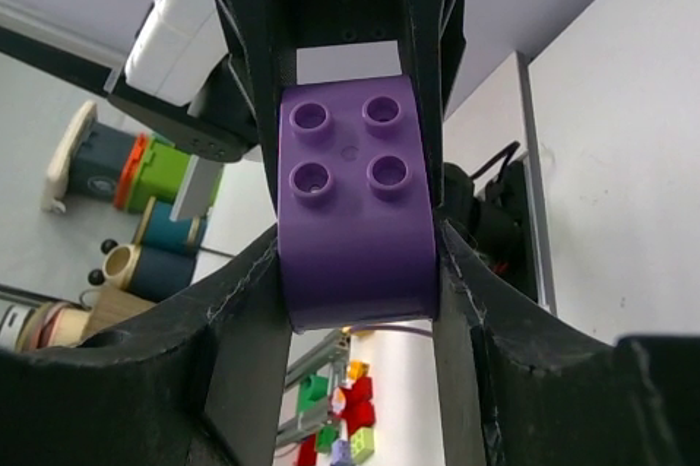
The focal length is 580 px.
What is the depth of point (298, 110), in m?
0.132
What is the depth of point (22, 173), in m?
2.459
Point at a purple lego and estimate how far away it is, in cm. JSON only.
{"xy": [355, 249], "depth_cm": 11.6}
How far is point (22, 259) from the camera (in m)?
2.329
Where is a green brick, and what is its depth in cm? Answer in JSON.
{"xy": [326, 437], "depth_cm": 92.6}
